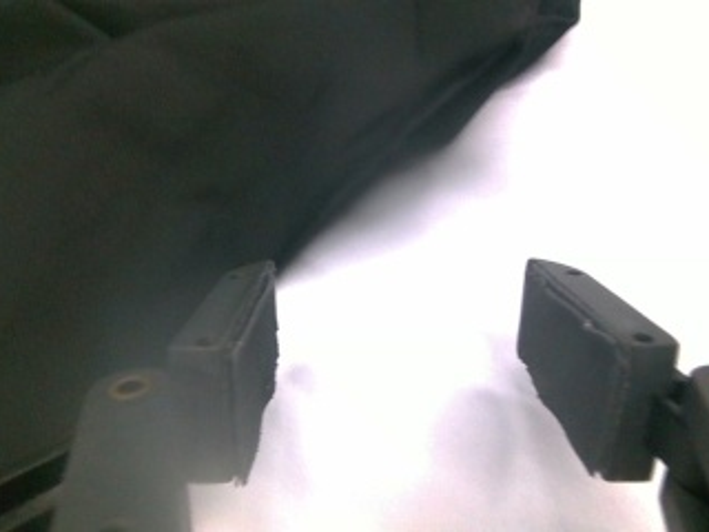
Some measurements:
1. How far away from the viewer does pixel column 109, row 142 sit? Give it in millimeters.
The depth is 108 mm.
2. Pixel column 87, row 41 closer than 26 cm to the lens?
Yes.
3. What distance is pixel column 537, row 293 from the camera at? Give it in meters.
About 0.089 m from the camera.
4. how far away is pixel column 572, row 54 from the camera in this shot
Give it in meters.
0.170 m or so.
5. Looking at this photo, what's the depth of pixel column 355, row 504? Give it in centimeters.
Maybe 10.8 cm.
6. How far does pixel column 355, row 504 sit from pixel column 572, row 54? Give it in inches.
approx 6.4 in
